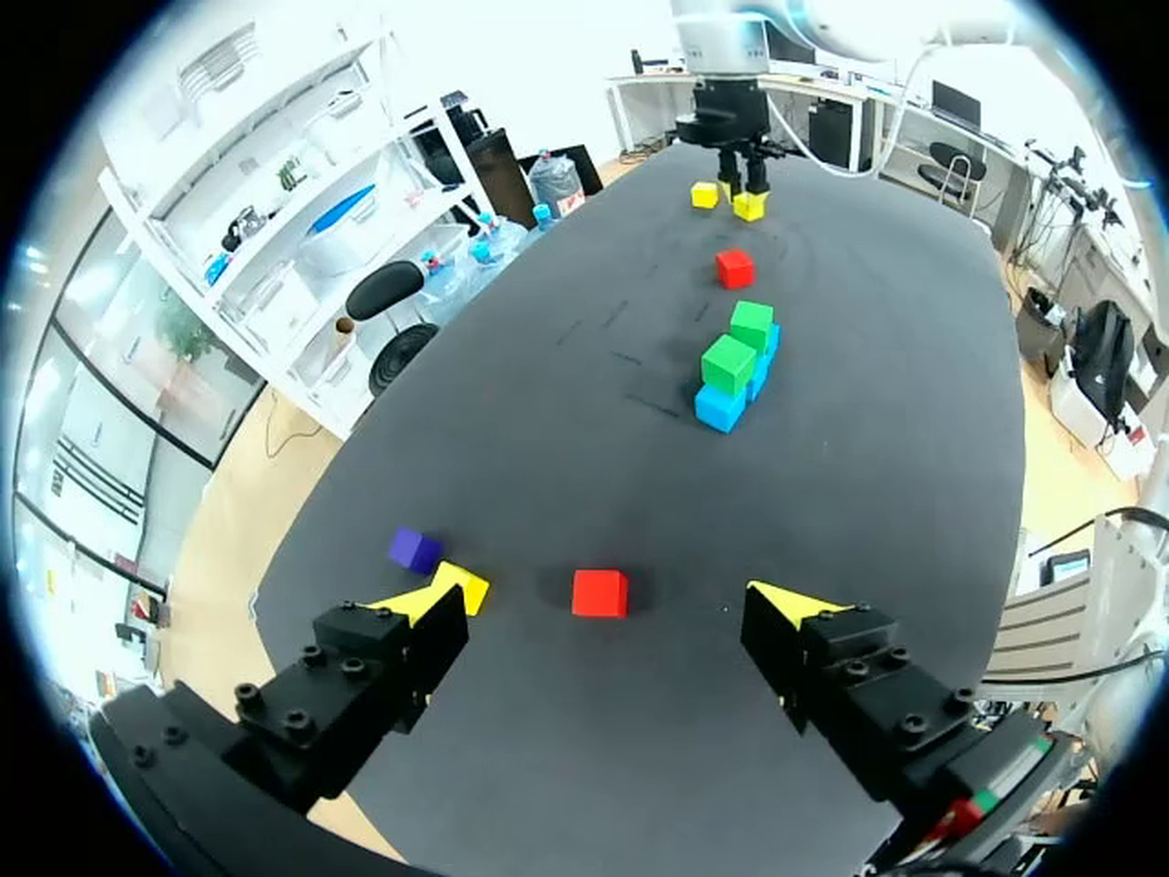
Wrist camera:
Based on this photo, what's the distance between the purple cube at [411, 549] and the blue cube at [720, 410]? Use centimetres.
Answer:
26.7
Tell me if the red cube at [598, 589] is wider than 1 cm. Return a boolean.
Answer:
True
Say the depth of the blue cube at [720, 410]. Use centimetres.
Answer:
27.7
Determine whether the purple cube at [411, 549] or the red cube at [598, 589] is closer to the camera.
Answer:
red cube
